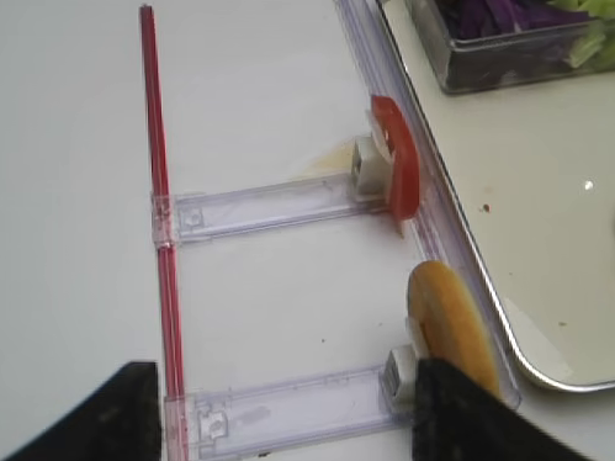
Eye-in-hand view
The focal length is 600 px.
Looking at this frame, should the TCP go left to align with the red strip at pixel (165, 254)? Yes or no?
yes

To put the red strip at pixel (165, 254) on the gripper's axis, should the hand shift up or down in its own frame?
down

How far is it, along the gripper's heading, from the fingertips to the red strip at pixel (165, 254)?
26.0 centimetres

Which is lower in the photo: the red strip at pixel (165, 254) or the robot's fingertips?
the robot's fingertips

